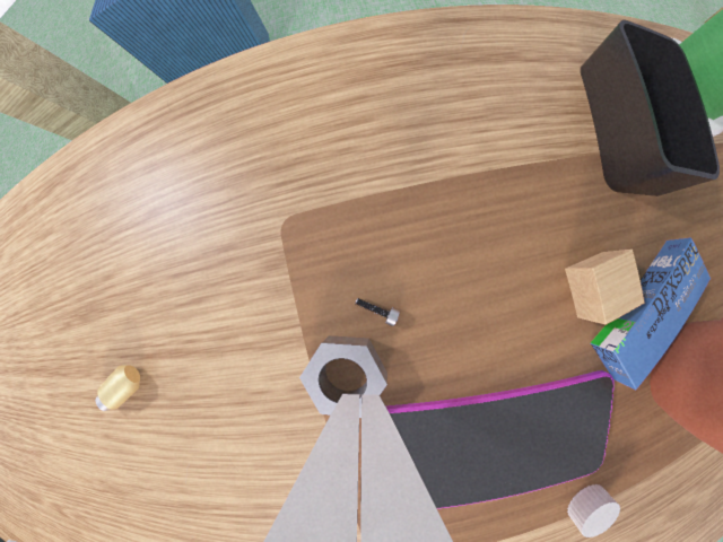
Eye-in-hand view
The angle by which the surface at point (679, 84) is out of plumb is 0°.
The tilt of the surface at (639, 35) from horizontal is 89°.
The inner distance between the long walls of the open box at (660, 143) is 55 millimeters.
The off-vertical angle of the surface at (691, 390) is 4°.
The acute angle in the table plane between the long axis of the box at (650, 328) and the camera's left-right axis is 42°.
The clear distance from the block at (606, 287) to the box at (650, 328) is 7 millimeters.
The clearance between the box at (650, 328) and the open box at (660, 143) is 31 millimeters.
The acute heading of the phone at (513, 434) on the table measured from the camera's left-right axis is 6°.
